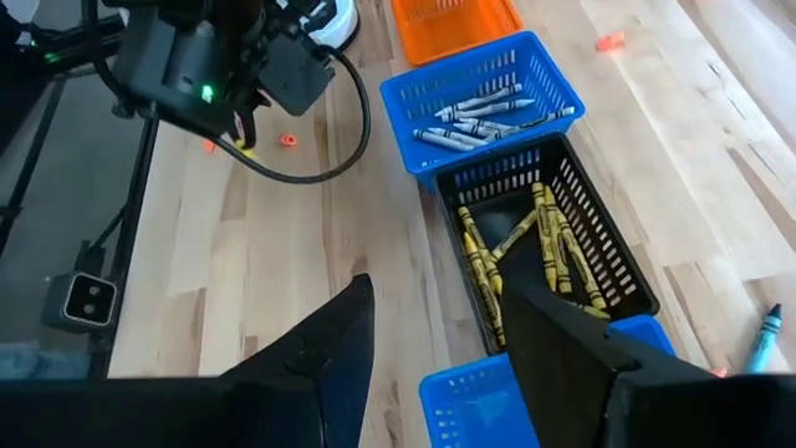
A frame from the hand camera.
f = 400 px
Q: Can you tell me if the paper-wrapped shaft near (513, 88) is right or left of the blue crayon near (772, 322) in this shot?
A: left
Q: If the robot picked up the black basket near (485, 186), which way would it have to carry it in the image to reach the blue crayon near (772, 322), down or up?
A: down
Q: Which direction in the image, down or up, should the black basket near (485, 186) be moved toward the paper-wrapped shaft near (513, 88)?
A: up
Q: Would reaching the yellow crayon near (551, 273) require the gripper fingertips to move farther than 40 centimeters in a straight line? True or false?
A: false
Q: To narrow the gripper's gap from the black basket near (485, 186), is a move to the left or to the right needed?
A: right
